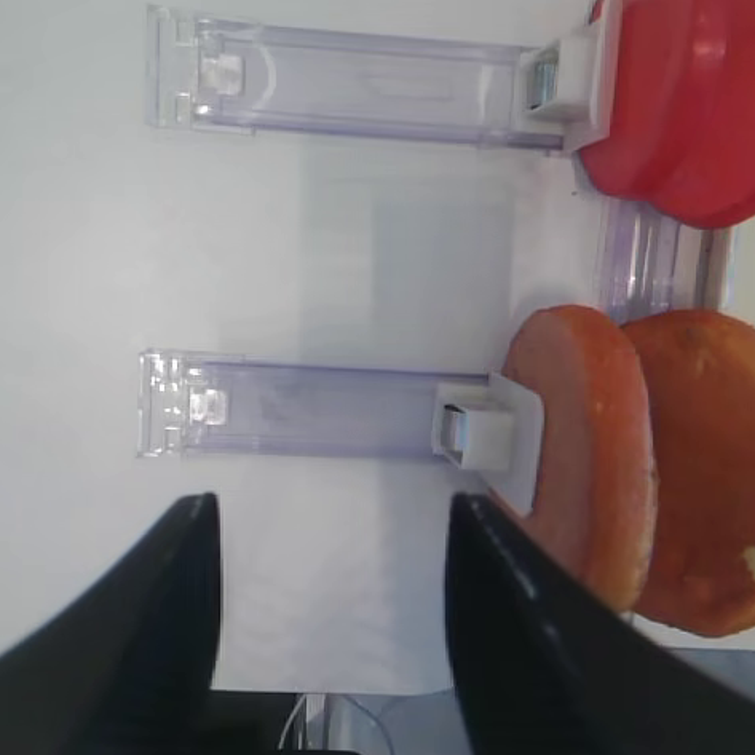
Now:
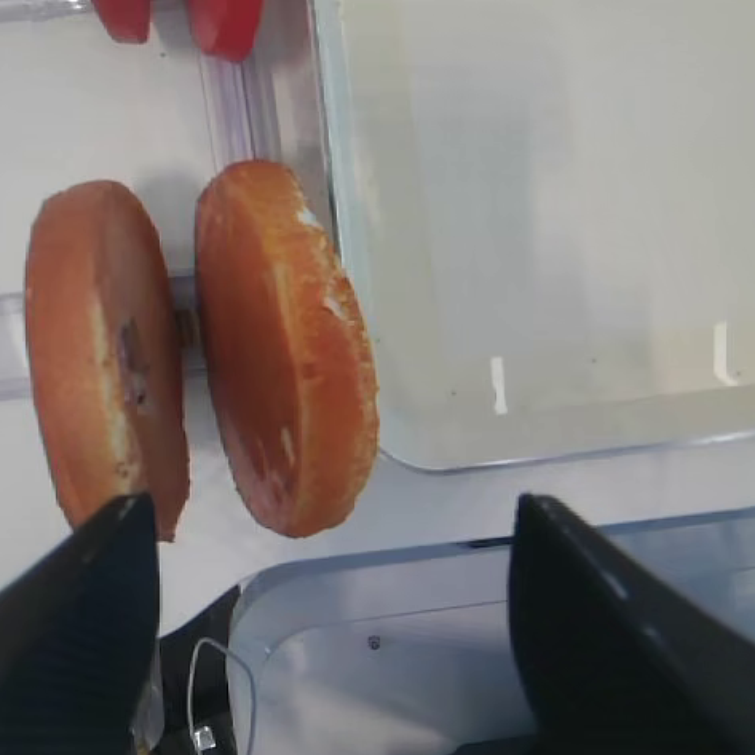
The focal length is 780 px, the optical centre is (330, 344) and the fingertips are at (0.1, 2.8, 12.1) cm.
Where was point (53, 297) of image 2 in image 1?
[617, 414]
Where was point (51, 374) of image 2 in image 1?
[612, 477]
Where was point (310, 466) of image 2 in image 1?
out of view
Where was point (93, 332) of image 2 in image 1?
[645, 448]
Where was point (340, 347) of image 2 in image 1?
out of view
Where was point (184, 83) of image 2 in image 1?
[585, 219]
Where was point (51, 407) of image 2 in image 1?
[606, 504]
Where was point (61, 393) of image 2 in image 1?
[617, 494]
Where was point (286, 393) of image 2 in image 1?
out of view
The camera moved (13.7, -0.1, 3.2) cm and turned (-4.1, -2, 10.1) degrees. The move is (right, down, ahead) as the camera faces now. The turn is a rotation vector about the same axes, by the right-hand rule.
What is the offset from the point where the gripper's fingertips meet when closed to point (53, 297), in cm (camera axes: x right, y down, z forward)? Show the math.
In image 1: (617, 414)
Lens distortion: small
With the camera's turn undone = (617, 414) rotated by (4.1, 2, -10.1) degrees = (651, 304)
Parallax in x = 651 - 53 = 598 px
Pixels from centre = 651 - 330 = 321 px
Depth = (focal length * move right - pixels from centre * move ahead) / parallax = (780 * 13.7 - 321 * 3.2) / 598 = (10686 - 1027.2) / 598 = 9658.8 / 598 = 16.2 cm
Right of the camera = (x - centre x) * depth / focal length = (53 - 330) * 16.2 / 780 = -5.8 cm
Down from the camera = (y - centre y) * depth / focal length = (297 - 344) * 16.2 / 780 = -1.0 cm
From the fingertips = (right, down, depth) - fingertips = (-5.8, -1.0, 16.2) - (0.1, 2.8, 12.1) = (-5.9, -3.8, 4.1) cm
Between the fingers? no
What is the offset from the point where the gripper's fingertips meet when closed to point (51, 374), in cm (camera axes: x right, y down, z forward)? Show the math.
In image 1: (612, 477)
Lens distortion: small
With the camera's turn undone = (612, 477) rotated by (4.1, 2, -10.1) degrees = (655, 368)
Parallax in x = 655 - 51 = 604 px
Pixels from centre = 655 - 330 = 325 px
Depth = (focal length * move right - pixels from centre * move ahead) / parallax = (780 * 13.7 - 325 * 3.2) / 604 = (10686 - 1040) / 604 = 9646 / 604 = 16.0 cm
Right of the camera = (x - centre x) * depth / focal length = (51 - 330) * 16.0 / 780 = -5.7 cm
Down from the camera = (y - centre y) * depth / focal length = (374 - 344) * 16.0 / 780 = 0.6 cm
From the fingertips = (right, down, depth) - fingertips = (-5.7, 0.6, 16.0) - (0.1, 2.8, 12.1) = (-5.8, -2.2, 3.9) cm
Between the fingers? no
